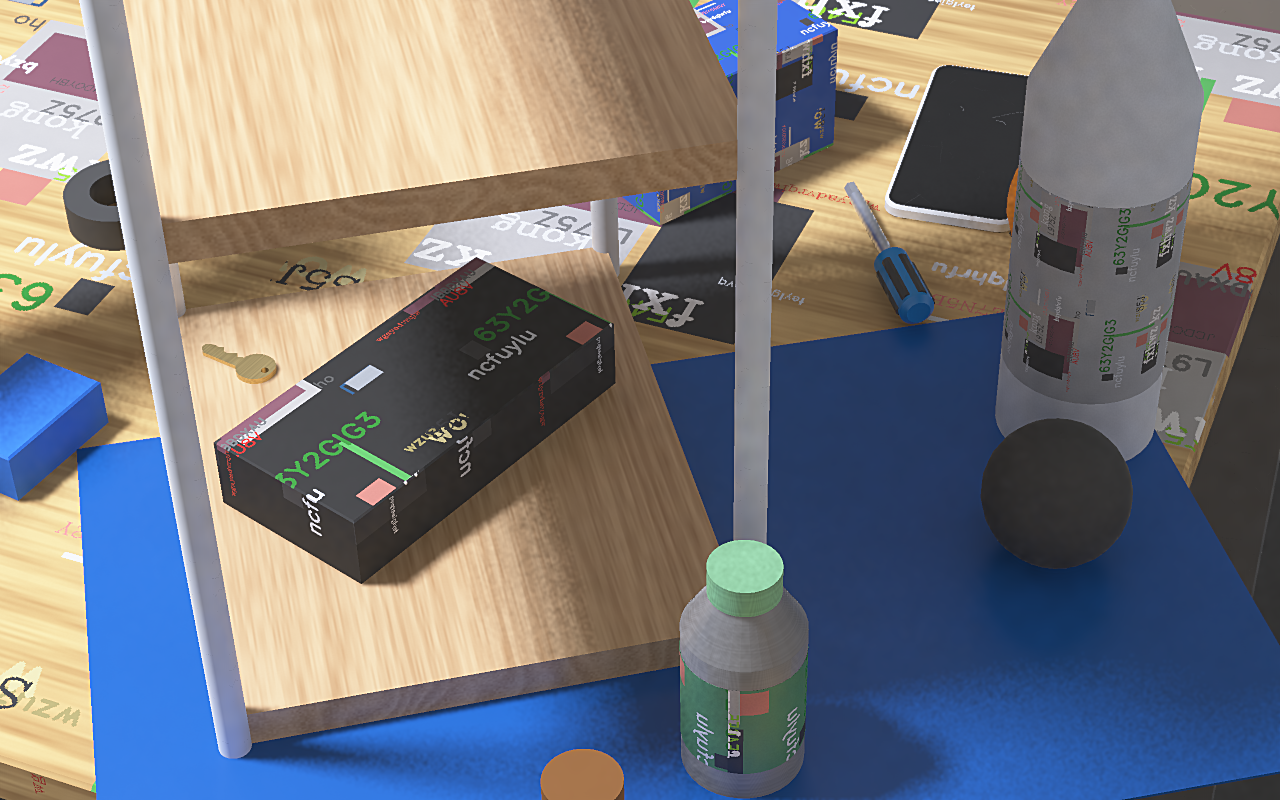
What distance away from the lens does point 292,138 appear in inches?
35.79

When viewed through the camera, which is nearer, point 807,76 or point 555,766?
point 555,766

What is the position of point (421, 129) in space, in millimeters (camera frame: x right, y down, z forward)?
(-80, -100, 912)

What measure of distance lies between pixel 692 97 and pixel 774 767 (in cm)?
27.6

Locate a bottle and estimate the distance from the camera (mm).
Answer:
[743,675], 966 mm

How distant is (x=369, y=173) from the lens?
0.891 m

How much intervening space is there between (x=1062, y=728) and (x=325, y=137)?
1.300ft

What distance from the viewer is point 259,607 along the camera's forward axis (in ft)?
3.536

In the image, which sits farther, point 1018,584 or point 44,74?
point 44,74

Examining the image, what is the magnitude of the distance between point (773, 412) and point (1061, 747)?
0.245 m

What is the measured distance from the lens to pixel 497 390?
3.706 feet

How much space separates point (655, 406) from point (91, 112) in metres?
0.434

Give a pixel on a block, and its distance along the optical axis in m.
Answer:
[43,420], 1.165 m

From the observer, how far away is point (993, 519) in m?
1.091

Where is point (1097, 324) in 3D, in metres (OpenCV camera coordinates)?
(0.205, -0.034, 1.109)

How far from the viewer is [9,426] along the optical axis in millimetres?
1162

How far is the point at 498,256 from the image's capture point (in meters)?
1.304

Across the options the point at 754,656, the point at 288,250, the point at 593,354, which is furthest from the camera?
the point at 288,250

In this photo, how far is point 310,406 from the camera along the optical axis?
3.685 ft
